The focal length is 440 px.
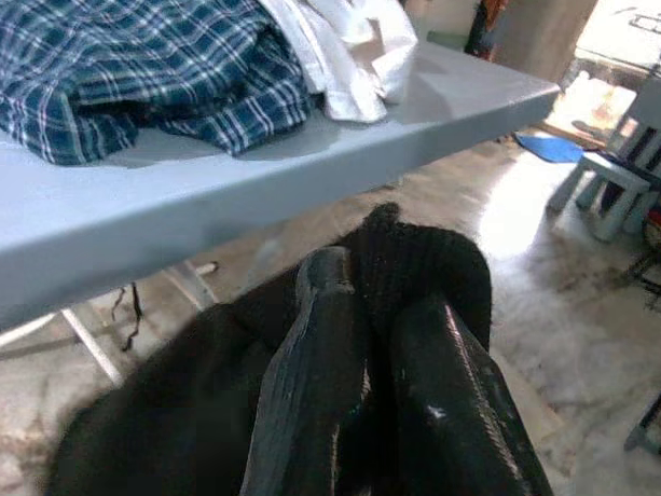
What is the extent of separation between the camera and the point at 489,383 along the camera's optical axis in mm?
60

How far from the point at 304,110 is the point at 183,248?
111 millimetres

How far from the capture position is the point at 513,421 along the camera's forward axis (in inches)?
2.24

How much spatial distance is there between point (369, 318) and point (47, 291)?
172mm

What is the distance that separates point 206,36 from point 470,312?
0.230m

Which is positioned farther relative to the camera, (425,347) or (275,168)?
(275,168)

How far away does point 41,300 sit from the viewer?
0.612ft

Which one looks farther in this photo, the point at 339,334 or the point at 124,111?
the point at 124,111

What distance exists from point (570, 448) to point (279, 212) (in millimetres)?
1103

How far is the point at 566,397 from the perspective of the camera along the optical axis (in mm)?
1168

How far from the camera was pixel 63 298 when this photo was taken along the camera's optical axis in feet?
0.632

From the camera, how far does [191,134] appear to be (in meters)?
0.257

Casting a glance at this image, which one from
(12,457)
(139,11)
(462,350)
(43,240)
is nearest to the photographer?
(462,350)

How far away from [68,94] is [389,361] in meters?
0.209

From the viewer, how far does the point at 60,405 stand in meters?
0.886

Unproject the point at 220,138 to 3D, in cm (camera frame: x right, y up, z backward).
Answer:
(-6.3, 6.2, -25.1)

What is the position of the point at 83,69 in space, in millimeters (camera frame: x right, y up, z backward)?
(-118, 85, -211)

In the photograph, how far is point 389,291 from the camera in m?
0.074

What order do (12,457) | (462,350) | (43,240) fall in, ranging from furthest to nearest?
(12,457), (43,240), (462,350)

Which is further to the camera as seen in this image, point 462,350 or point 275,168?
point 275,168

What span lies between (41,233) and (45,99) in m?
0.068

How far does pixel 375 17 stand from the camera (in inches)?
13.38

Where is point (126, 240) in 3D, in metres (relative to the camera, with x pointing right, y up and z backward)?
(-0.094, 0.003, -0.204)
